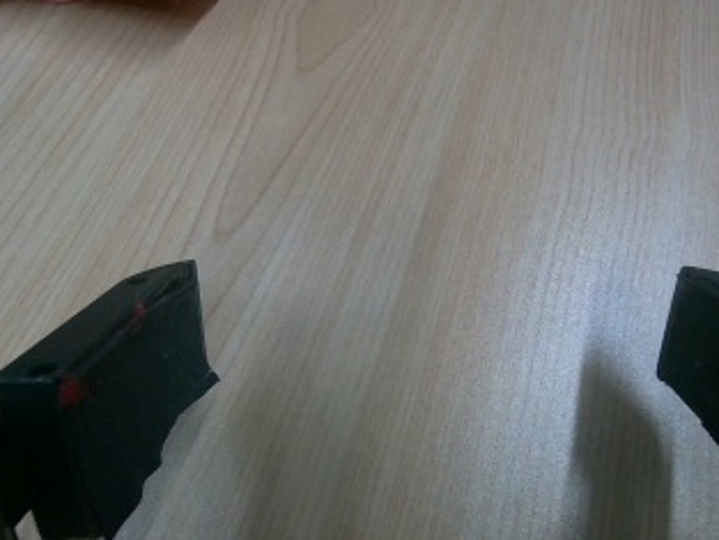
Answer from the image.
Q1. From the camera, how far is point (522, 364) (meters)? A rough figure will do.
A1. 0.11 m.

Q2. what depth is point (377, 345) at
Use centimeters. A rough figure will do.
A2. 11 cm.

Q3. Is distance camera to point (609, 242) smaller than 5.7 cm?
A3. No.

